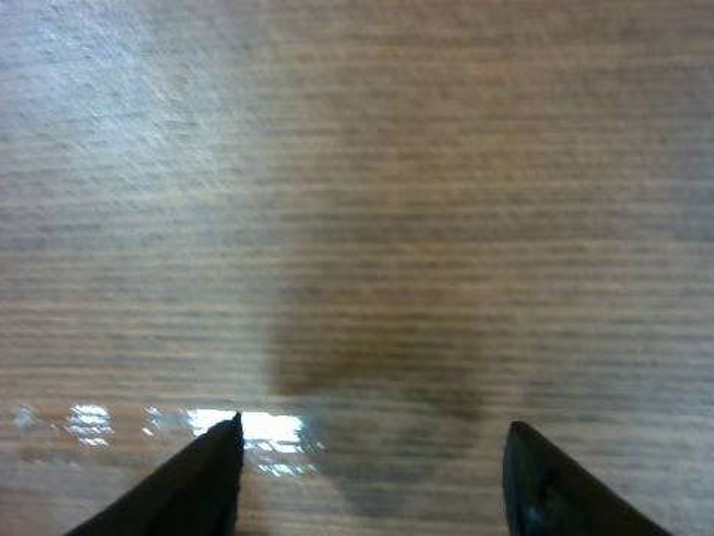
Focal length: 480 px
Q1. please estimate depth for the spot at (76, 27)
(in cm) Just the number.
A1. 9.2

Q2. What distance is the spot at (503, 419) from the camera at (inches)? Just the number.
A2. 4.1

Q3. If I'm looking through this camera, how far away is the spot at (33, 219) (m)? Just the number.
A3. 0.105

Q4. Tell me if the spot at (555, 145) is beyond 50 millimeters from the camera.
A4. yes

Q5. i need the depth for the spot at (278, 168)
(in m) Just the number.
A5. 0.094

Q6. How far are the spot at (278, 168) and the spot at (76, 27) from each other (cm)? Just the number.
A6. 4.6

